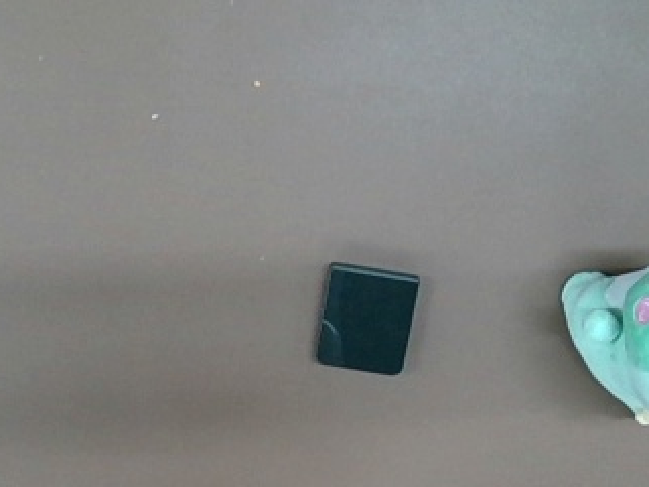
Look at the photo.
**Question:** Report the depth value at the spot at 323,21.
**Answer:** 614 mm.

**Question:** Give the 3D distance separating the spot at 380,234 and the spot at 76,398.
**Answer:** 293 mm.

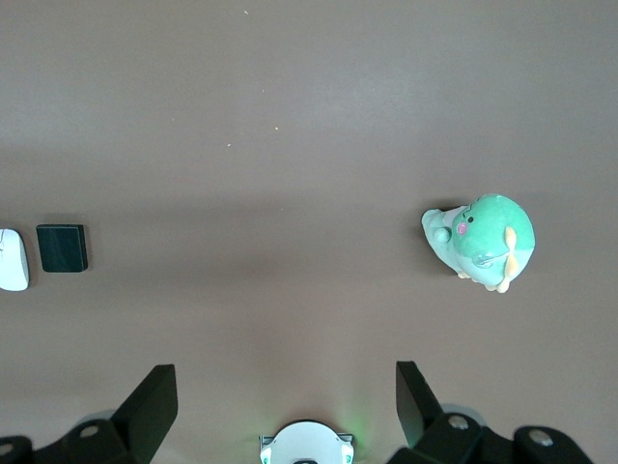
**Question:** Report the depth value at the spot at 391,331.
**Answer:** 699 mm.

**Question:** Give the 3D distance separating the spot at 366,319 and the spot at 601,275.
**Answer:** 436 mm.

